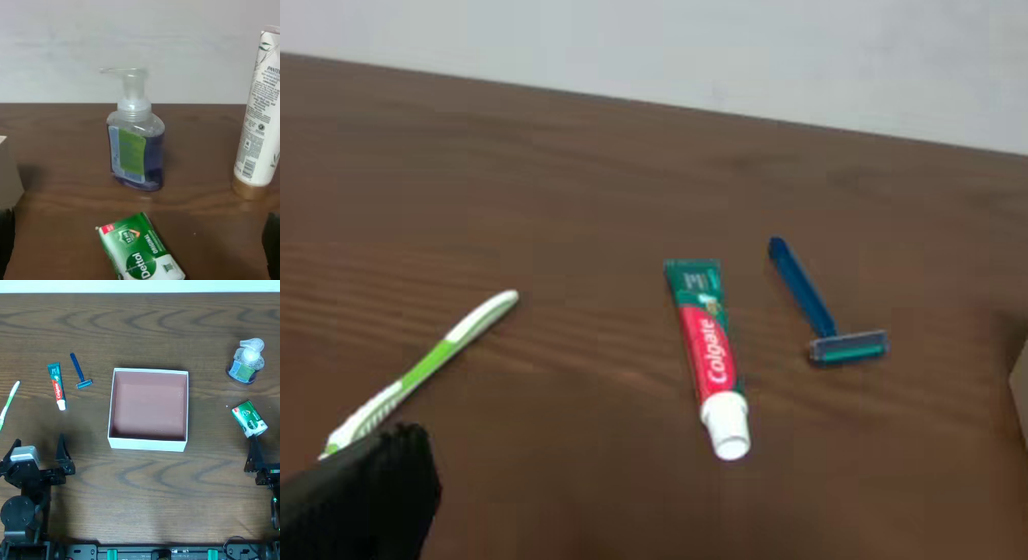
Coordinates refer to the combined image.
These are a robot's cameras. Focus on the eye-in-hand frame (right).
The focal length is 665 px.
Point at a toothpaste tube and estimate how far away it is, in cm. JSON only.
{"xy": [708, 357], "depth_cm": 32.6}
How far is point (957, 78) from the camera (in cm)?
58.2
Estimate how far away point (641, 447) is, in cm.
29.6
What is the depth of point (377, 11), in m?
0.60
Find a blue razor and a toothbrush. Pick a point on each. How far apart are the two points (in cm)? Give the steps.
Blue razor: pixel (814, 302), depth ≈ 38.2 cm
Toothbrush: pixel (419, 373), depth ≈ 31.1 cm
Offset across the image ≈ 19.7 cm
Depth offset = 38.2 - 31.1 = 7.1 cm
Total distance = √(offset across the image² + depth offset²) = √(19.7² + 7.1²) = 20.9 cm
